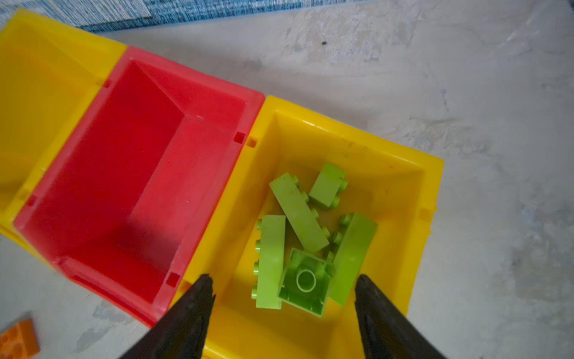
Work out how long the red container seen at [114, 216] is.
Best guess, 182 millimetres.

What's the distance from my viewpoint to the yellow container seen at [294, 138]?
I'd estimate 156 millimetres.

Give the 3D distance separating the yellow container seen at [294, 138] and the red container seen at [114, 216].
My estimate is 175 millimetres.

